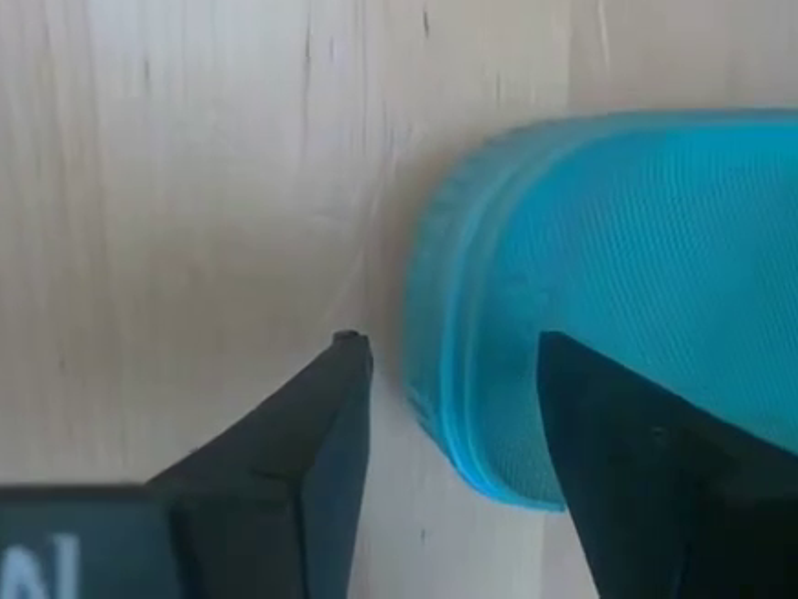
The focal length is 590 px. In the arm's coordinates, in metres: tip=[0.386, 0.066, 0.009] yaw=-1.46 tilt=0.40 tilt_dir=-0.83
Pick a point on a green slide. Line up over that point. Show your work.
Green slide: pixel (449, 407)
Where the gripper would land: (457, 367)
Error right in the picture ≈ -0.001 m
Error up in the picture ≈ -0.008 m
Picture right, in the arm's axes = (cos(yaw), sin(yaw)) = (cos(-1.46), sin(-1.46)) = (0.111, -0.994)
Picture up, in the arm's axes = (-sin(yaw), cos(yaw)) = (0.994, 0.111)
Move = error right · picture right + error up · picture up = -0.001 · (0.111, -0.994) + (-0.008) · (0.994, 0.111) = (-0.008, 0.000) m
Target = tip + move = (0.386, 0.066) + (-0.008, 0.000) = (0.378, 0.066) m
Distance to move = √((-0.008)² + 0.000²) = 0.008 m
Lined up before the move (within 0.02 m)? 0.008 < 0.02, so yes
